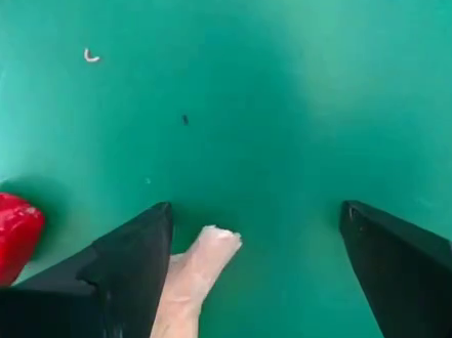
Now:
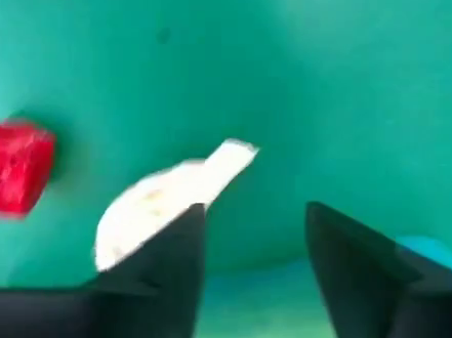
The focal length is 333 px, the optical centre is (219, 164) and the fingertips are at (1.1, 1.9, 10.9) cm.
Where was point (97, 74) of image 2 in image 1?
[106, 148]
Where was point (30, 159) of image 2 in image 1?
[8, 237]
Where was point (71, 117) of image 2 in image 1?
[67, 190]
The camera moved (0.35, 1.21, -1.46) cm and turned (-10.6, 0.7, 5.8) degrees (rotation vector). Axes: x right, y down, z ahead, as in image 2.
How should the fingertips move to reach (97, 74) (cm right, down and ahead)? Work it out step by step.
In image 1: (106, 148)
Lens distortion: small
Without the rotation = (106, 148) rotated by (10.6, -0.7, -5.8) degrees = (94, 97)
Disparity in y = 97 - 74 = 23 px
Pixels from centre = 97 - 164 = -67 px
Depth = (focal length × move down - pixels from centre × move ahead) / disparity = (333 × 1.21 - (-67) × (-1.46)) / 23 = (402.93 - 97.82) / 23 = 305.11 / 23 = 13.3 cm
Right of the camera = (x - centre x) × depth / focal length = (97 - 219) × 13.3 / 333 = -4.9 cm
Down from the camera = (y - centre y) × depth / focal length = (74 - 164) × 13.3 / 333 = -3.6 cm
From the fingertips = (right, down, depth) - fingertips = (-4.9, -3.6, 13.3) - (1.1, 1.9, 10.9) = (-6.0, -5.5, 2.4) cm
Between the fingers? no
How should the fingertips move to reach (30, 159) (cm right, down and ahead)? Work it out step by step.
In image 1: (8, 237)
Lens distortion: small
Without the rotation = (8, 237) rotated by (10.6, -0.7, -5.8) degrees = (14, 195)
Disparity in y = 195 - 159 = 36 px
Pixels from centre = 195 - 164 = 31 px
Depth = (focal length × move down - pixels from centre × move ahead) / disparity = (333 × 1.21 - 31 × (-1.46)) / 36 = (402.93 - (-45.26)) / 36 = 448.19 / 36 = 12.4 cm
Right of the camera = (x - centre x) × depth / focal length = (30 - 219) × 12.4 / 333 = -7.0 cm
Down from the camera = (y - centre y) × depth / focal length = (159 - 164) × 12.4 / 333 = -0.2 cm
From the fingertips = (right, down, depth) - fingertips = (-7.0, -0.2, 12.4) - (1.1, 1.9, 10.9) = (-8.1, -2.1, 1.5) cm
Between the fingers? no
